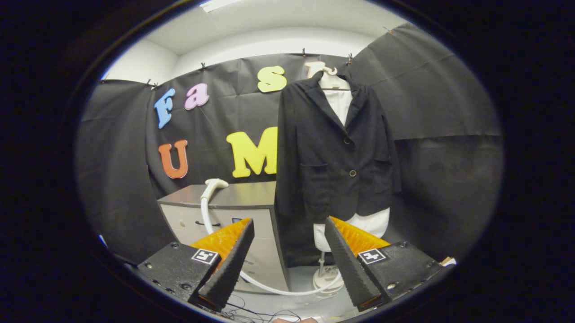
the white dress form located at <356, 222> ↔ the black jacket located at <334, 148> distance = 329 mm
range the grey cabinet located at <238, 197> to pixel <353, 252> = 507 mm
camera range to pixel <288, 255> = 862 mm
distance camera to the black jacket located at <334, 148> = 457 mm
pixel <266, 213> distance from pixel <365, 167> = 381 mm
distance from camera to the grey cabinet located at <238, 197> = 513 mm
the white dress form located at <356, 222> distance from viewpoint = 466 mm
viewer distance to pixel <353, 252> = 76 mm
